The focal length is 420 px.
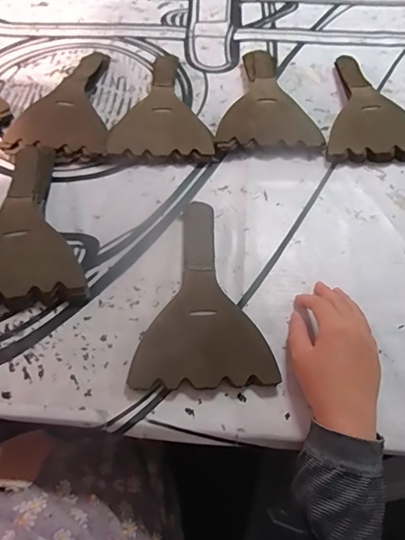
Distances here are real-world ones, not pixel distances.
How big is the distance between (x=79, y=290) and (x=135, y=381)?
0.125m

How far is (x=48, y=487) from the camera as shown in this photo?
0.452 metres

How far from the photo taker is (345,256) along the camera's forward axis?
52.2 cm

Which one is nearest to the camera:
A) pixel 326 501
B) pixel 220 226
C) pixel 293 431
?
pixel 326 501

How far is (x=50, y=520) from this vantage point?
382mm

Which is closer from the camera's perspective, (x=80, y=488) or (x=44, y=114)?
(x=80, y=488)

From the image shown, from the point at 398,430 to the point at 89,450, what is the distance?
365 mm

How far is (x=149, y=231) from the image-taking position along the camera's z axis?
0.546 meters

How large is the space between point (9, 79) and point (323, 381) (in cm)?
70.4

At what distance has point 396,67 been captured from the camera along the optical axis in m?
0.753

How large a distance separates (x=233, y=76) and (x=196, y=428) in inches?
23.71

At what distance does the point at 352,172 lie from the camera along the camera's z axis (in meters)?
0.601

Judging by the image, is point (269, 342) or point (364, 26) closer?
point (269, 342)

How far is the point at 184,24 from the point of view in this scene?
846 mm

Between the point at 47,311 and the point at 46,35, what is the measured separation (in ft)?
2.029

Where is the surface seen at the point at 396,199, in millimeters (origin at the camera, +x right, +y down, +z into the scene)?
(268, -98, 578)

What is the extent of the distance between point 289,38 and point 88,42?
0.387 metres

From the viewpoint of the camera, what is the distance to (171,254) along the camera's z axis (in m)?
0.518

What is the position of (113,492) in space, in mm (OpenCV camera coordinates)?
(-101, 253, 477)

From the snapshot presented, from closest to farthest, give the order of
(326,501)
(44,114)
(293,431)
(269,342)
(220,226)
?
(326,501) < (293,431) < (269,342) < (220,226) < (44,114)

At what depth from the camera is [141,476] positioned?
51.9cm

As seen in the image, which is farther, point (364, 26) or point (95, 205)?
point (364, 26)

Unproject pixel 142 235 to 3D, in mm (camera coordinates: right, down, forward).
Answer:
(-77, -45, 543)
